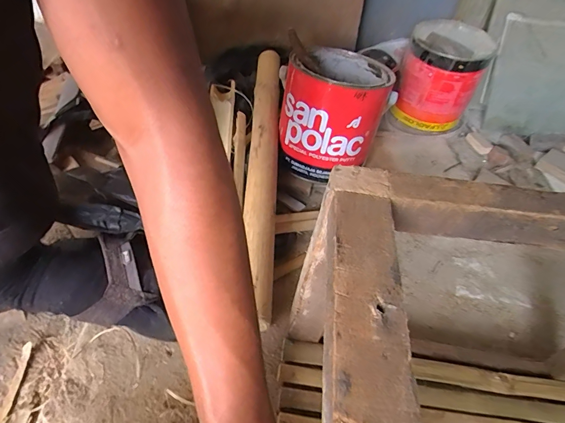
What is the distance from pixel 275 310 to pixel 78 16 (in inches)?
13.94

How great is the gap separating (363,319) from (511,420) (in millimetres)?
311

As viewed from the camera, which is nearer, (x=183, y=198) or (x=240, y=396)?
(x=183, y=198)

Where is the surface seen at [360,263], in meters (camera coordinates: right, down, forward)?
(0.036, 0.025, 0.168)

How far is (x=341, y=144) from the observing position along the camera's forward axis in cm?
51.0

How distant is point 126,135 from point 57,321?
346 mm

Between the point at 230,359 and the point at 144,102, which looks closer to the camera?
the point at 144,102

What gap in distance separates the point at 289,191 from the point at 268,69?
0.246 m

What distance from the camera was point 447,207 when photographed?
0.203 meters

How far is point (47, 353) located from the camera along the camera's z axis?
1.357ft

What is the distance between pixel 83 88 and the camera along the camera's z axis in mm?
205

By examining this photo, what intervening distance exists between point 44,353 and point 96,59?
37.9 centimetres

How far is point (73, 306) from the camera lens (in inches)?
14.54

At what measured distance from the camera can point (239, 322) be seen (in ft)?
0.830

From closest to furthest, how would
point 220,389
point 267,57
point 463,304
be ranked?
point 220,389 < point 463,304 < point 267,57

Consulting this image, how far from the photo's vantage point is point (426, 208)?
204 mm

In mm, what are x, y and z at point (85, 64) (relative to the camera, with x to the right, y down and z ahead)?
(-105, -79, 191)

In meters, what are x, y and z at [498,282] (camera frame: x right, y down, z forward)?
(0.300, 0.098, 0.495)

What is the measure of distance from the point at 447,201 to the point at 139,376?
34.8 cm

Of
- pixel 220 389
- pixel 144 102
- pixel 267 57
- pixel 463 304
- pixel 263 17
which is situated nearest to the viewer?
pixel 144 102

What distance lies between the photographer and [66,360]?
40.3 cm

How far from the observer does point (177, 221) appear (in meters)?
0.218

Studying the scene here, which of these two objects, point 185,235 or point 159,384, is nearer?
point 185,235
